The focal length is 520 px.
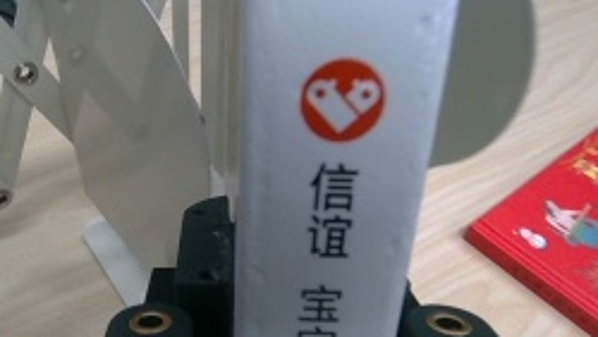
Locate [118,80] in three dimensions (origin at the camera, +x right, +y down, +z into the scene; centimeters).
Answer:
(-5.5, -2.7, 15.3)

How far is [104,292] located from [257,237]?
201mm

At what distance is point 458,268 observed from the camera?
0.907ft

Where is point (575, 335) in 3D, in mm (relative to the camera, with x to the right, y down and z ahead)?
(127, 79, 257)

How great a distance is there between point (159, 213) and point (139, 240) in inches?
1.53

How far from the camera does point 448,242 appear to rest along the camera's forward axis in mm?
288

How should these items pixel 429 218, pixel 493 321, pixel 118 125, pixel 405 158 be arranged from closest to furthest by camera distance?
pixel 405 158 < pixel 118 125 < pixel 493 321 < pixel 429 218

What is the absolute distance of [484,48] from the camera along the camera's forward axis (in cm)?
14.4

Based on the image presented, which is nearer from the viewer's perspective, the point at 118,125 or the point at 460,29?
the point at 460,29

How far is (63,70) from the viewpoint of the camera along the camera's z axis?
186 millimetres

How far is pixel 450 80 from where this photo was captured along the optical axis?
0.510 feet

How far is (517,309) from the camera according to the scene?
26.3 cm

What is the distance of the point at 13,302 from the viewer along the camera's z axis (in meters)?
0.217

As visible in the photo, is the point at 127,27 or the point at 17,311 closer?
the point at 127,27

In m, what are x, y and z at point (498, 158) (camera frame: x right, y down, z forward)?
(0.123, -0.005, 0.347)

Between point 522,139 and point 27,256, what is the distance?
0.312m

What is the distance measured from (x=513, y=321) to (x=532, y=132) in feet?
0.521

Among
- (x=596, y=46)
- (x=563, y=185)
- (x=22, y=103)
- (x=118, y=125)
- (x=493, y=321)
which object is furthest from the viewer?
(x=596, y=46)

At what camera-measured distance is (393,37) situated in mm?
50

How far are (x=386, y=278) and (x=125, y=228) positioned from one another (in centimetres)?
18.2

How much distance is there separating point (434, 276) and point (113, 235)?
0.163m

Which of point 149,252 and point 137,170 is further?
point 149,252

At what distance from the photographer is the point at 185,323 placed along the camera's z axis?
70mm
